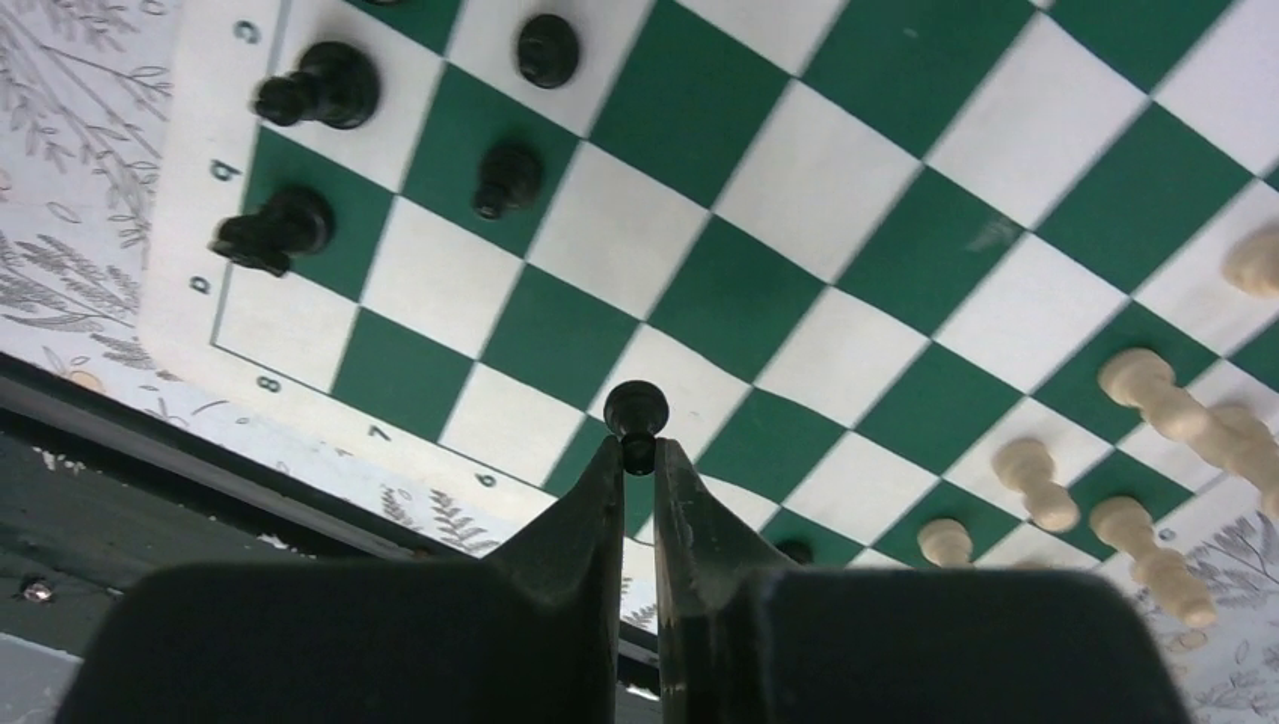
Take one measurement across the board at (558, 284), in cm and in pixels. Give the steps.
Physical size ~ 30.0 cm
Edge pixels: (147, 284), (1225, 284)
Size in pixels = 1225 - 147 = 1078 px
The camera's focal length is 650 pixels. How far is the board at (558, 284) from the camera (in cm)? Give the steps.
Distance from the camera = focal length * physical size / size in pixels = 650 * 30.0 / 1078 = 18.1 cm
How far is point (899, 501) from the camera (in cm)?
21.6
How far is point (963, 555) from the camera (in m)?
0.21
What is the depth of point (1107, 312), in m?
0.18
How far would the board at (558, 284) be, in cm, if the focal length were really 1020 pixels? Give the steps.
Distance from the camera = focal length * physical size / size in pixels = 1020 * 30.0 / 1078 = 28.4 cm
